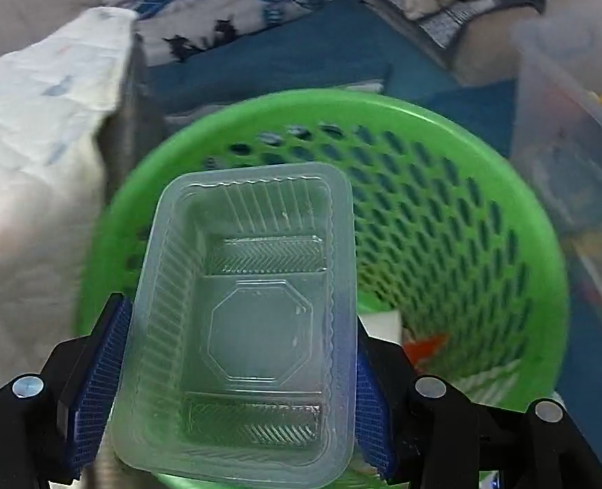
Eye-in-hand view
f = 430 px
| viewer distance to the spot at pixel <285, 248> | 141 millimeters. |
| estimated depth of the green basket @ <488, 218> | 265 millimeters. |
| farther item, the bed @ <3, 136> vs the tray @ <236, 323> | The bed. |
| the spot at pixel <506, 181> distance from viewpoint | 242 millimeters. |
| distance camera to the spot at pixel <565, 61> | 499 millimeters. |
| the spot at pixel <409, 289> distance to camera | 389 millimeters. |
